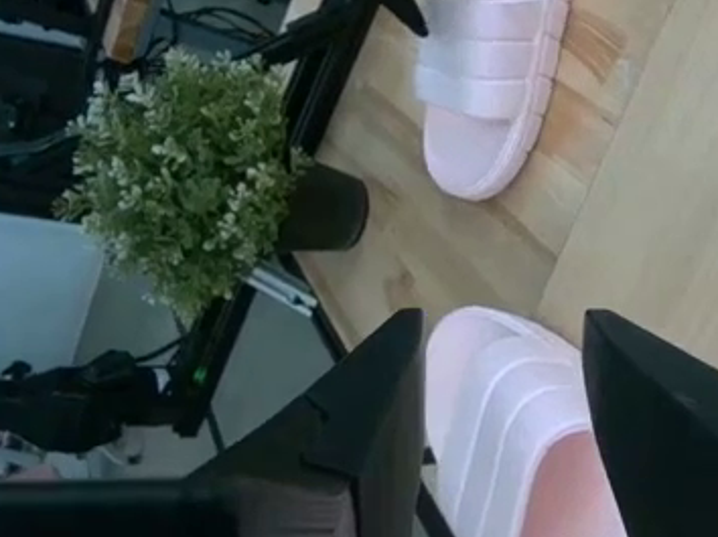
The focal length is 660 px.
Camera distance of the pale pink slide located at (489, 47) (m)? 0.390 metres.
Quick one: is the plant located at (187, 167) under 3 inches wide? No.
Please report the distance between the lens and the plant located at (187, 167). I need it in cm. 42.0 centimetres.
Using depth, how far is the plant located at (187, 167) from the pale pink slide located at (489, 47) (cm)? 20.5 centimetres.
